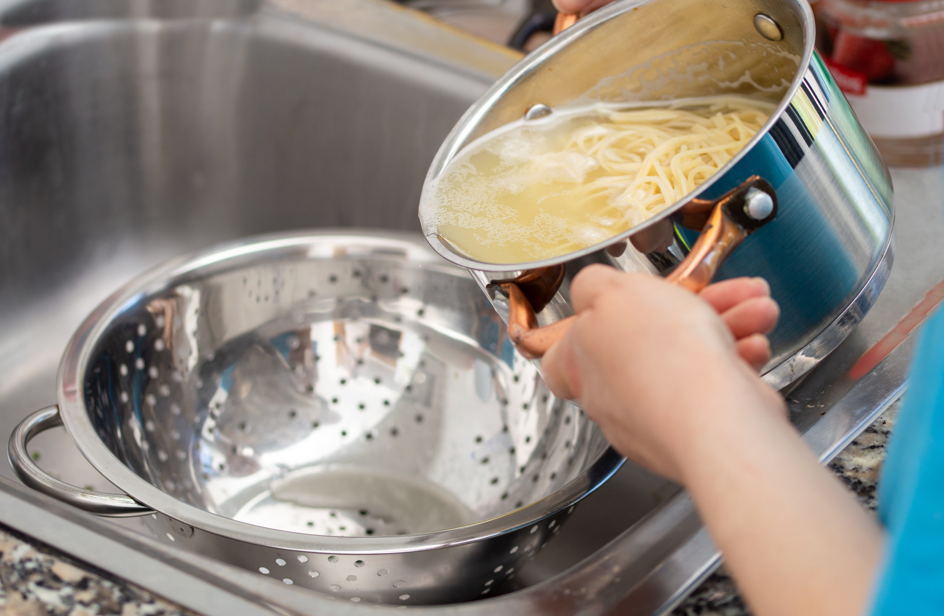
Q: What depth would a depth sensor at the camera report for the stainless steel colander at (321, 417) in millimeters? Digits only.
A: 613
